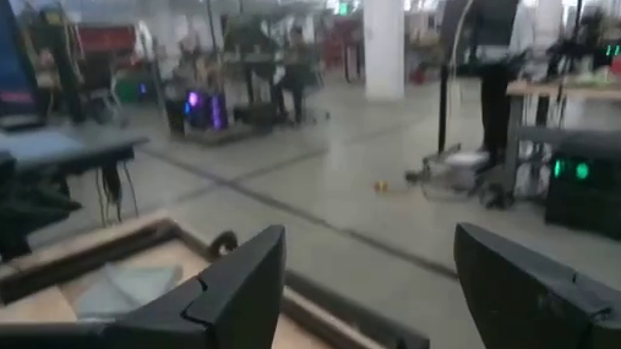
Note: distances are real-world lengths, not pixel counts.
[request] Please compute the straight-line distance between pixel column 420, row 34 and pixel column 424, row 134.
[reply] 1.62 m
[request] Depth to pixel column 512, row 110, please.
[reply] 2.74 m
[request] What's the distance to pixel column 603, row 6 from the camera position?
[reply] 3.42 m
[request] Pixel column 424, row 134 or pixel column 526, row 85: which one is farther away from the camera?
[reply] pixel column 424, row 134
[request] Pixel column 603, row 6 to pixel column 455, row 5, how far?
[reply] 1.62 m
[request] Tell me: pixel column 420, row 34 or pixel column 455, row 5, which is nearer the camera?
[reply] pixel column 455, row 5
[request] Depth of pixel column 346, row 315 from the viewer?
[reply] 1.00 m
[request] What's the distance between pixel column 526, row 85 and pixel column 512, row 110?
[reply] 0.22 m
